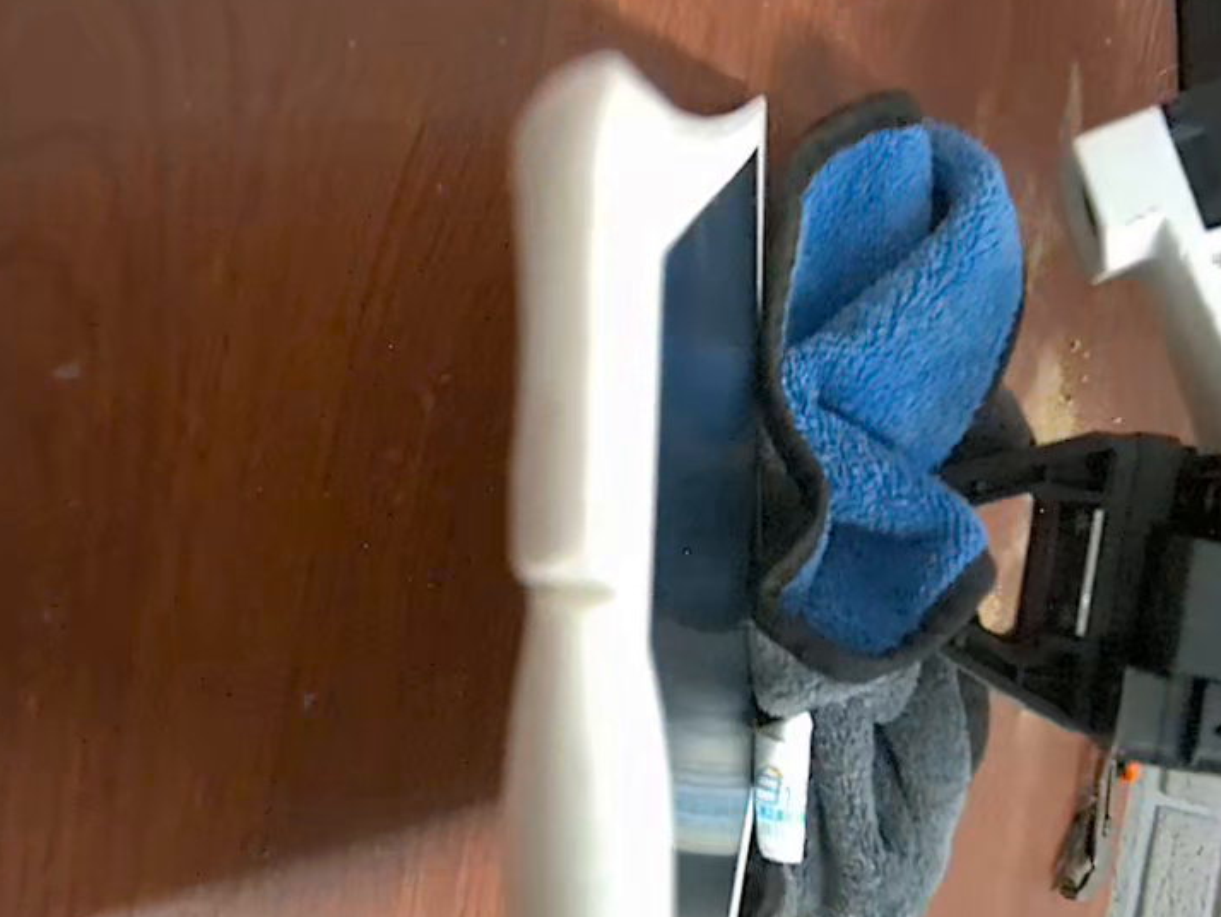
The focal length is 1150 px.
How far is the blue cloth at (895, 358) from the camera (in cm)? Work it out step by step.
Physical size ≈ 12.7 cm
Edge pixels: (854, 649), (929, 124)
Size in the image = √((929 - 854)² + (649 - 124)²) = 530 px
Distance = focal length × physical size / size in the image = 1150 × 12.7 / 530 = 27.6 cm
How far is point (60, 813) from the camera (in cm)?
16.1
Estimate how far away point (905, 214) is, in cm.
29.5
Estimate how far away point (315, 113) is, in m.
0.176
